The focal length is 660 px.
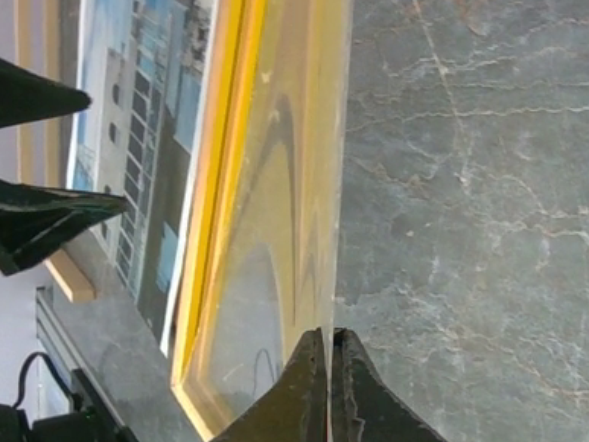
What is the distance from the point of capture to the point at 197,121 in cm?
45.0

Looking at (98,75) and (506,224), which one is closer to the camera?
(506,224)

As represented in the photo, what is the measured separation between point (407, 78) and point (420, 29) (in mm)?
20

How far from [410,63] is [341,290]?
0.114 m

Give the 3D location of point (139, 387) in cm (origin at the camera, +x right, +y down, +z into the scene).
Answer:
(-14.0, 15.2, 59.8)

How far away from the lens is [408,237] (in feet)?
0.928

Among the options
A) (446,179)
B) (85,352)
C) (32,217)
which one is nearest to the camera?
(446,179)

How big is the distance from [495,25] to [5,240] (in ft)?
0.988

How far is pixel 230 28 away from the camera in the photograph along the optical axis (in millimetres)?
384

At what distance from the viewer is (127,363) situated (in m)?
0.622

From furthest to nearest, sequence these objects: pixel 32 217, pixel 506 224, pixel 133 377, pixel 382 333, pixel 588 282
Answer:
pixel 133 377 → pixel 32 217 → pixel 382 333 → pixel 506 224 → pixel 588 282

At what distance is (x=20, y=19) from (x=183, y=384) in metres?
0.462

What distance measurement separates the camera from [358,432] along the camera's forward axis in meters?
0.085

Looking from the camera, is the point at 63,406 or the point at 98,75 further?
the point at 63,406

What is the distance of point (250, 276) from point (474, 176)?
0.629ft

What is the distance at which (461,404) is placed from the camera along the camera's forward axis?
25.9 cm

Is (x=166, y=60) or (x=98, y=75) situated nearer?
(x=166, y=60)

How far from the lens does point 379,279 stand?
0.300 metres

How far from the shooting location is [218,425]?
43.5cm

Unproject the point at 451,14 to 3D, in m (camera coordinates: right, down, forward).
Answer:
(0.061, -0.080, 0.257)

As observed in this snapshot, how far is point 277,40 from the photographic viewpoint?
14.52 inches

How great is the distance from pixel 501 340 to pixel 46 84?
13.92 inches

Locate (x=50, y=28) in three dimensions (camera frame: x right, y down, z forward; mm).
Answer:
(-258, -204, 734)
